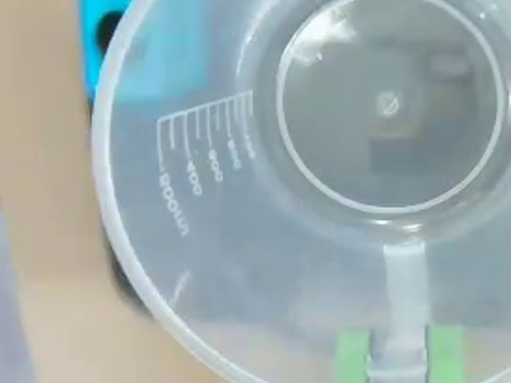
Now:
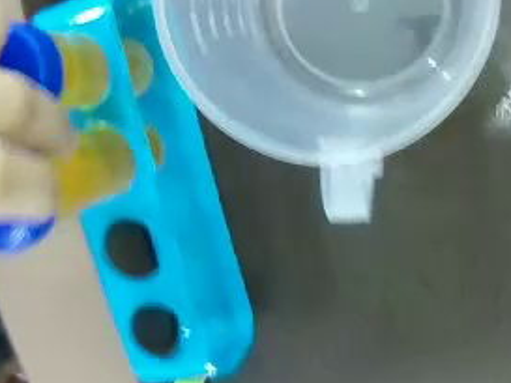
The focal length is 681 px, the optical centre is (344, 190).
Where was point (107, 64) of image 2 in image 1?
out of view
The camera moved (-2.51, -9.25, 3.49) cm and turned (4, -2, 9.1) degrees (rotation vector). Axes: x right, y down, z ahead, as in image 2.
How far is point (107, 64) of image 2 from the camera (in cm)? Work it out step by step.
In image 1: out of view, so can't triangulate
Depth by eye: about 24.7 cm
